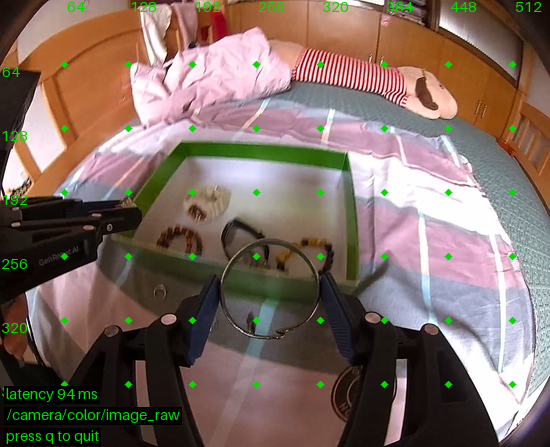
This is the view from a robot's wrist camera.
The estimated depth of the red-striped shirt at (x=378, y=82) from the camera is seventy centimetres.
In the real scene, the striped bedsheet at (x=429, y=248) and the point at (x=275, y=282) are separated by twenty-six centimetres, point to point.
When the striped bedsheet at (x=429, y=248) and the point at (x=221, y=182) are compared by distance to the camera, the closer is the striped bedsheet at (x=429, y=248).
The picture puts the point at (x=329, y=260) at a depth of twenty-six centimetres.
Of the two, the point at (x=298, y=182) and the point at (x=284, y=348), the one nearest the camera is the point at (x=284, y=348).
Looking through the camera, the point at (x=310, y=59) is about seventy-three centimetres away.
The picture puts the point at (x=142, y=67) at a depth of forty-six centimetres.
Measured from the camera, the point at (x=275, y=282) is nineteen centimetres away.
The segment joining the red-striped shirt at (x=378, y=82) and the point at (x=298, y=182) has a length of seventy-nine centimetres.
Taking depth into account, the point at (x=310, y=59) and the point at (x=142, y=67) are seventy centimetres apart.
